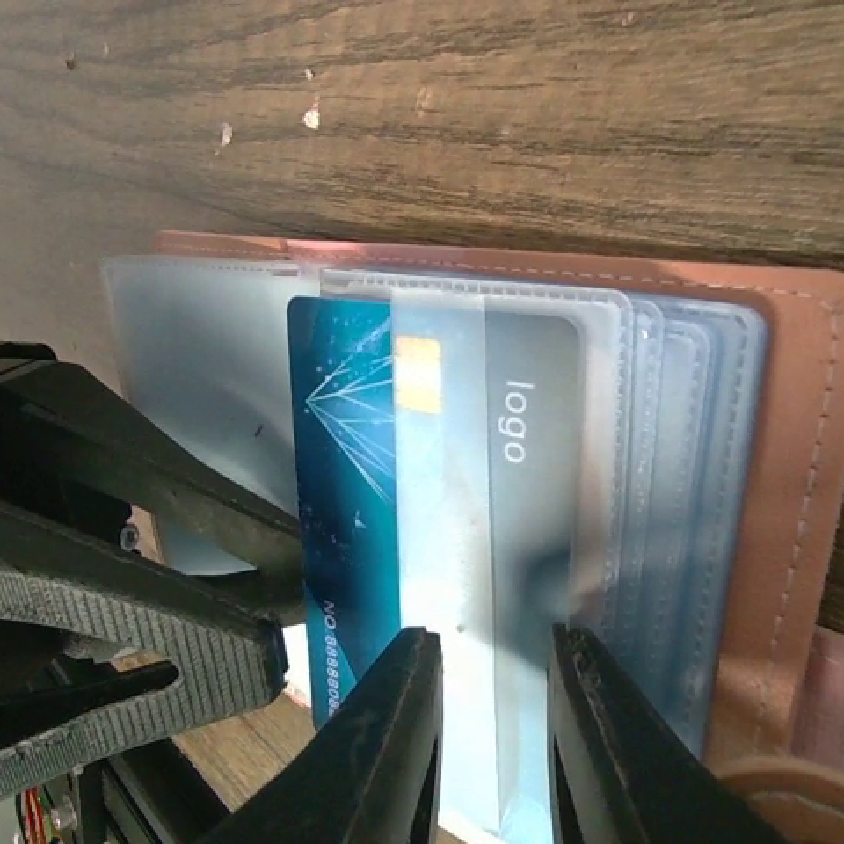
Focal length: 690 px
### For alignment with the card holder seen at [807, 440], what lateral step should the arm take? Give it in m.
It's 0.034 metres right.

